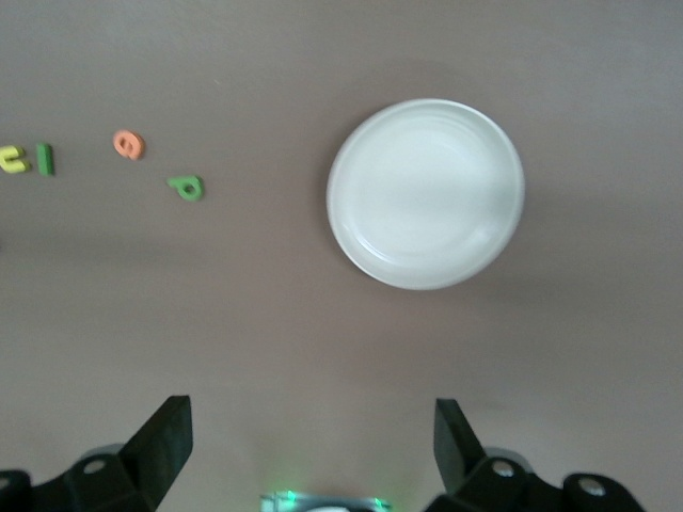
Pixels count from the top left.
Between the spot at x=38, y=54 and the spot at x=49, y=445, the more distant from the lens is the spot at x=49, y=445.
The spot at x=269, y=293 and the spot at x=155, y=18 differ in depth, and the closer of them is the spot at x=155, y=18.
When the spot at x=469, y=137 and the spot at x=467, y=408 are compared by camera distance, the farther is the spot at x=467, y=408.
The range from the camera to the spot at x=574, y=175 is forty-four centimetres.
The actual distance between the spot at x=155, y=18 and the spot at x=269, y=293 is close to thirty centimetres.
